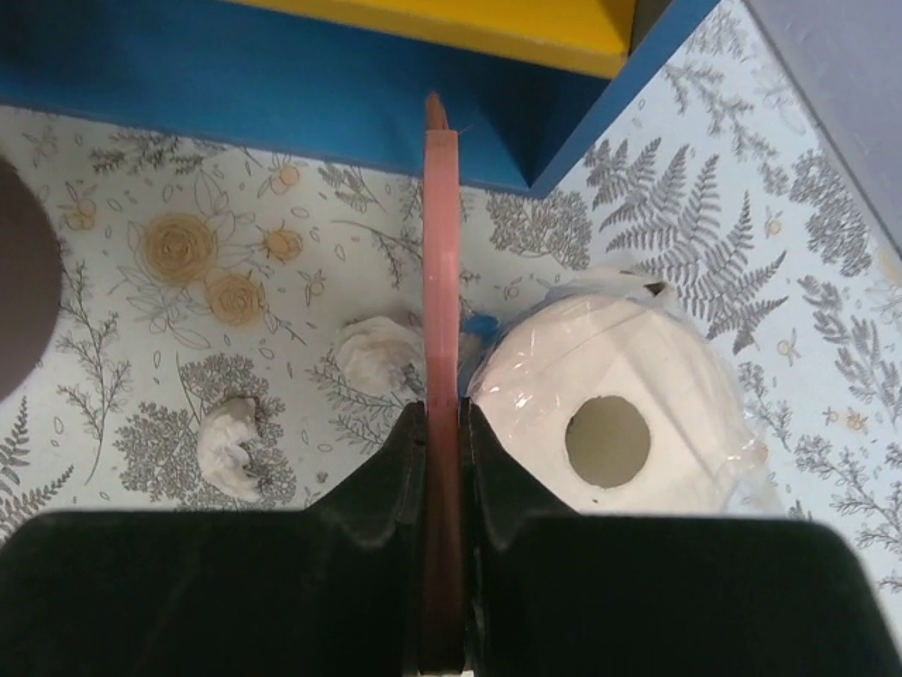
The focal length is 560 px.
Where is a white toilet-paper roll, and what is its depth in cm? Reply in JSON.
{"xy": [602, 394], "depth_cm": 21.0}
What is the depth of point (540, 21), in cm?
17.2
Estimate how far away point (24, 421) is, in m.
0.28
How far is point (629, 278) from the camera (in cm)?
32.2
